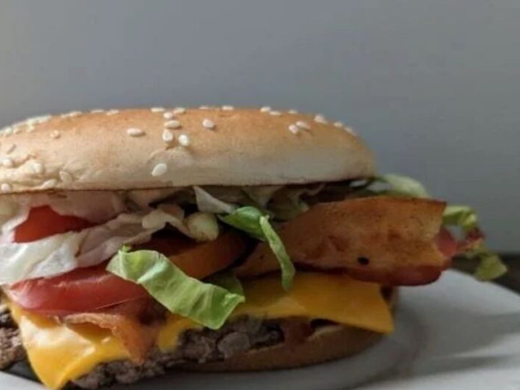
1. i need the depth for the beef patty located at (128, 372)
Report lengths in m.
0.307
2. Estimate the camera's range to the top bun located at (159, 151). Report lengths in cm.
31.4
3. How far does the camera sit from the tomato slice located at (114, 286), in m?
0.312
